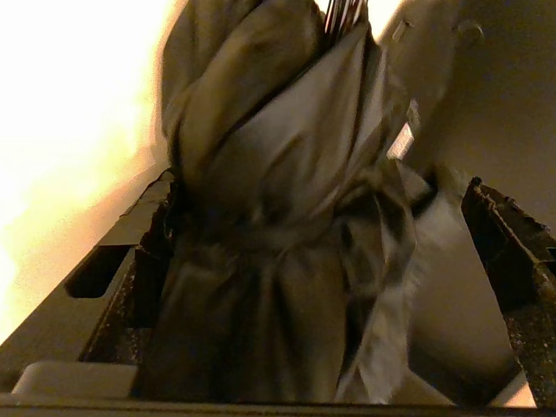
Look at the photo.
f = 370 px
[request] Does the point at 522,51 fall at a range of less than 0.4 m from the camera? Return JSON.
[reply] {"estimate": true}
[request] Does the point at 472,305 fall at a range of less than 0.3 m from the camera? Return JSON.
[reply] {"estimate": false}
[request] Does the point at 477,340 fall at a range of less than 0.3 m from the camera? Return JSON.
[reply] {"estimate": false}
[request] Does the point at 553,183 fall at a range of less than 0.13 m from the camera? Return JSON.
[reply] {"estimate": false}
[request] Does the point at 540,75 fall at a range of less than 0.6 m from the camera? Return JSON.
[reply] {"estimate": true}
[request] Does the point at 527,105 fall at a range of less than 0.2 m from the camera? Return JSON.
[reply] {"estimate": false}
